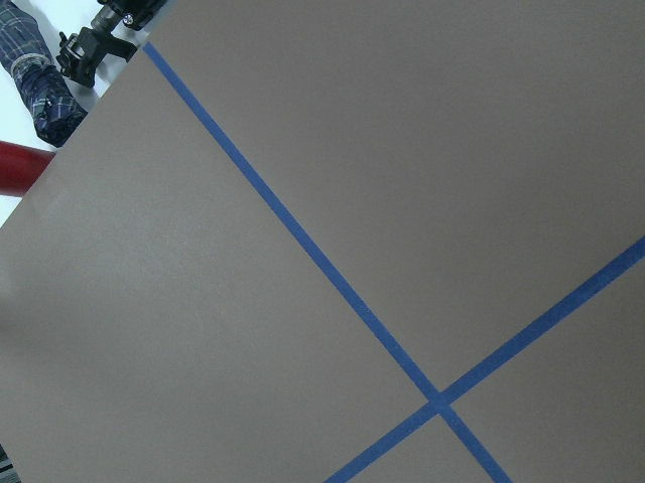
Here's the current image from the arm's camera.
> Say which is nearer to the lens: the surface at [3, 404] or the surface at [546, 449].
surface at [546, 449]
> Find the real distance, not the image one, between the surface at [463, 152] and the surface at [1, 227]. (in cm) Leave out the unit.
46.9
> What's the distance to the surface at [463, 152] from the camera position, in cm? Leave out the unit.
33.0
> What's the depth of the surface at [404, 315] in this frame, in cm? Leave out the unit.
34.4
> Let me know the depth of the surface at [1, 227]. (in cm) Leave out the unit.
49.2
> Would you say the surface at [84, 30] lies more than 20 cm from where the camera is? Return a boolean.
true
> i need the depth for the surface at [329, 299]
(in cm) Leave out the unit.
36.4
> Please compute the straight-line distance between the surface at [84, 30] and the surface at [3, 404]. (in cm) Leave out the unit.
40.6
